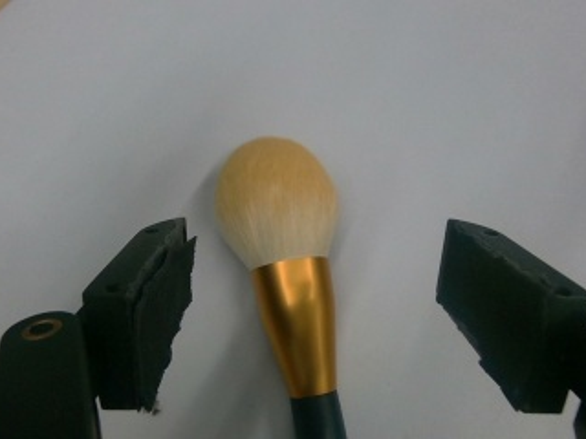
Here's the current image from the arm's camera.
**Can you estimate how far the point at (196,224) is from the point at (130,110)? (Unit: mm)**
Approximately 66mm.

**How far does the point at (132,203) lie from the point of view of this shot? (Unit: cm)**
The depth is 17.0cm.

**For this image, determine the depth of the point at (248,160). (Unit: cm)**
Approximately 14.7cm.

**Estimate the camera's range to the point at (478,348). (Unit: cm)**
8.6cm, roughly.

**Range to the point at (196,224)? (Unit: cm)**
It's about 17.0cm away.

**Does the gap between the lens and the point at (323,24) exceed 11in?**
no

